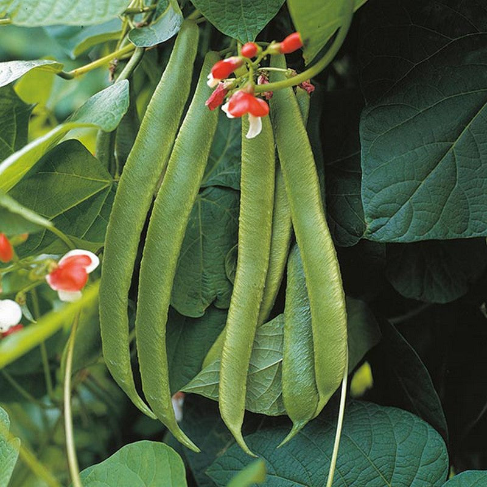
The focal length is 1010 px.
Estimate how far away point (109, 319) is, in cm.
61.1
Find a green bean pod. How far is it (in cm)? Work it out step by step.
Position in the image: (168, 247)
Opposite edges: (156, 414), (211, 52)
Apparent size = sqrt((211 - 156)^2 + (414 - 52)^2) = 366 px
Actual size: about 22.0 cm
Distance from the camera = focal length * actual size / apparent size = 1010 * 22.0 / 366 = 60.7 cm
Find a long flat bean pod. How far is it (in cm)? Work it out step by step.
Position in the image: (139, 204)
Opposite edges: (112, 374), (188, 21)
Apparent size = sqrt((188 - 112)^2 + (374 - 21)^2) = 361 px
Actual size: about 21.8 cm
Distance from the camera = focal length * actual size / apparent size = 1010 * 21.8 / 361 = 61.0 cm
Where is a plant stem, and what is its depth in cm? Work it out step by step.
Position in the image: (96, 63)
Opposite edges: (61, 77), (134, 46)
Apparent size = sqrt((134 - 61)^2 + (77 - 46)^2) = 79 px
Actual size: about 5.3 cm
Distance from the camera = focal length * actual size / apparent size = 1010 * 5.3 / 79 = 67.8 cm
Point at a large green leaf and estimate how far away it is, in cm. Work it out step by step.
Position in the image: (272, 360)
Opposite edges: (186, 391), (376, 322)
Apparent size = sqrt((376 - 186)^2 + (391 - 322)^2) = 202 px
Actual size: about 12.4 cm
Distance from the camera = focal length * actual size / apparent size = 1010 * 12.4 / 202 = 62.0 cm
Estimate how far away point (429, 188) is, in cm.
61.4
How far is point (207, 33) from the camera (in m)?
0.70
